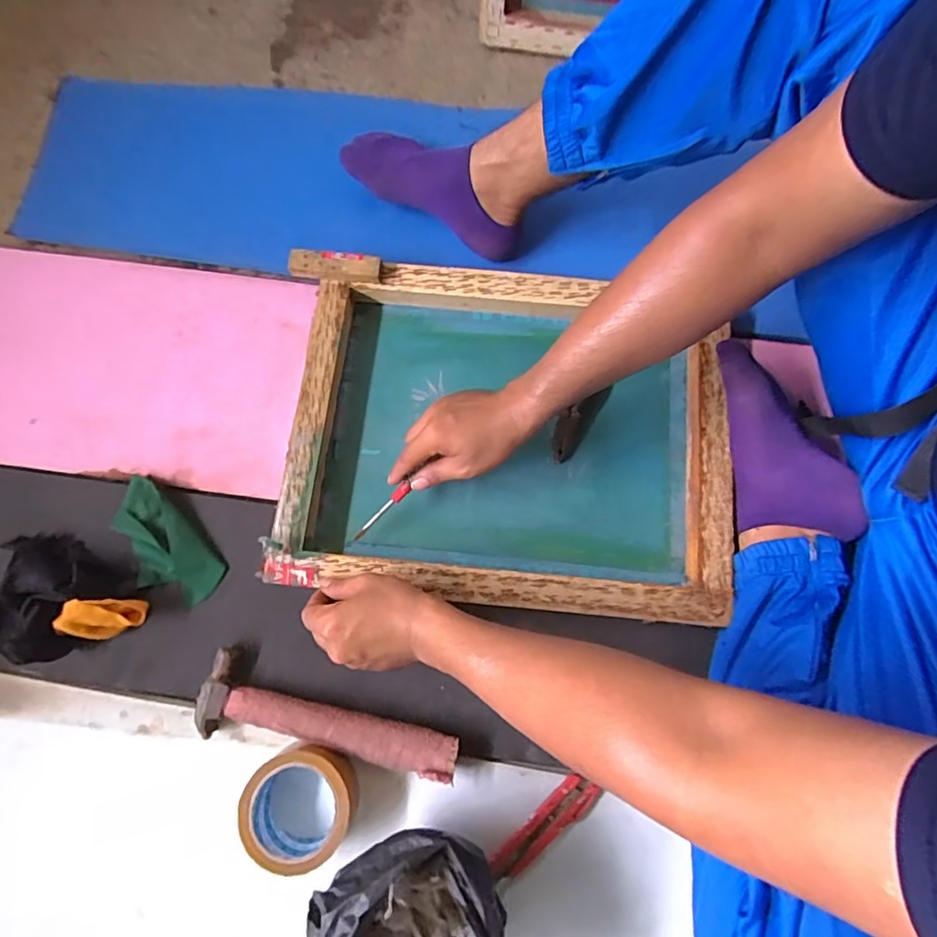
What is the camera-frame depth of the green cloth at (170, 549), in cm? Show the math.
Edge pixels: (119, 506), (210, 595)
Actual size across the line of sight ≈ 14.0 cm
Apparent size = sqrt((210 - 119)^2 + (595 - 506)^2) = 127 px
Focal length ≈ 540 px
Distance from the camera = focal length * actual size / apparent size = 540 * 14.0 / 127 = 59.5 cm
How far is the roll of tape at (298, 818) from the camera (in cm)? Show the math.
Edge pixels: (298, 744), (298, 876)
Actual size across the line of sight ≈ 12.7 cm
Apparent size = 876 - 744 = 132 px
Distance from the camera = focal length * actual size / apparent size = 540 * 12.7 / 132 = 52.0 cm
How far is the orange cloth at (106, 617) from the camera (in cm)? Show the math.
Edge pixels: (53, 620), (146, 620)
Actual size across the line of sight ≈ 9.5 cm
Apparent size = 146 - 53 = 93 px
Distance from the camera = focal length * actual size / apparent size = 540 * 9.5 / 93 = 55.2 cm
